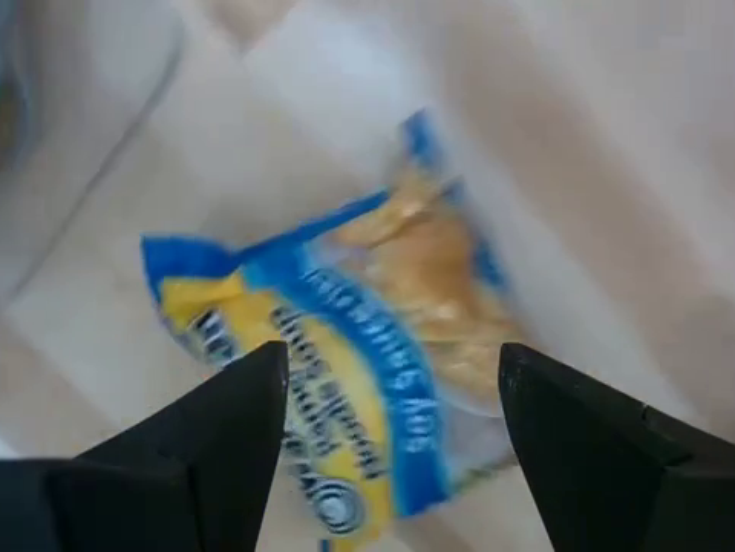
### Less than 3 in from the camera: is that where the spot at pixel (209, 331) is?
no

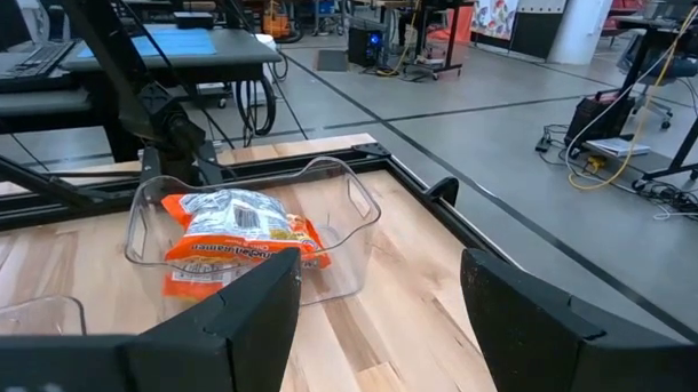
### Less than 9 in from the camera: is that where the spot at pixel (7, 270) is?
no

